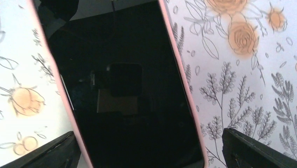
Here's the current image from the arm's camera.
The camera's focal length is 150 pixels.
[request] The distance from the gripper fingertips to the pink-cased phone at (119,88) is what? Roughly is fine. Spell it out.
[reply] Thirty-nine millimetres
